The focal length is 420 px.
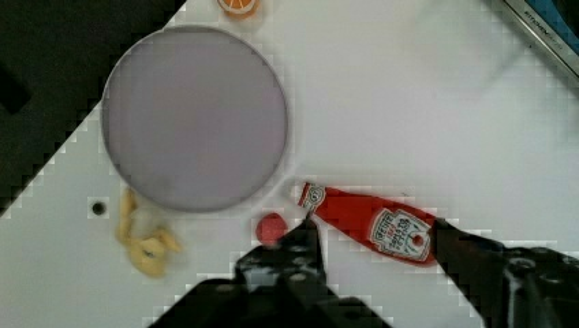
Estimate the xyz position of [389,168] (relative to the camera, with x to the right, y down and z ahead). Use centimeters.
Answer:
(13.1, 1.5, 58.5)

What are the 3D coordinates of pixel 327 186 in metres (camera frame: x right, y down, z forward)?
(0.044, 0.039, 0.581)

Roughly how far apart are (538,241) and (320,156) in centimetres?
32.7

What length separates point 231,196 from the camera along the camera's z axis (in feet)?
1.82

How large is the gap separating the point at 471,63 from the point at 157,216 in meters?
0.48

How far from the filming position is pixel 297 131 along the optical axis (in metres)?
0.58

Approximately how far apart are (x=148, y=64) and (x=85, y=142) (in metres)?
0.14

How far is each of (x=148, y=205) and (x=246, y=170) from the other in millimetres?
145

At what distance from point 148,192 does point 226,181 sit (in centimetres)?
10.0

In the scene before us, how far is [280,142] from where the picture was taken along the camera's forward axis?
1.841 feet

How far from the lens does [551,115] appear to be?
1.959 feet

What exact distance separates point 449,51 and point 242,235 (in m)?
0.39

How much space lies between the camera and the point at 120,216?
0.57 metres

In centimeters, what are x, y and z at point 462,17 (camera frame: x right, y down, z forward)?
(23.5, -19.9, 59.7)

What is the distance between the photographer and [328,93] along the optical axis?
586mm

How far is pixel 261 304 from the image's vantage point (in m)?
0.11

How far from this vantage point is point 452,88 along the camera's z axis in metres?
0.59

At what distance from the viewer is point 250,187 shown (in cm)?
55.9
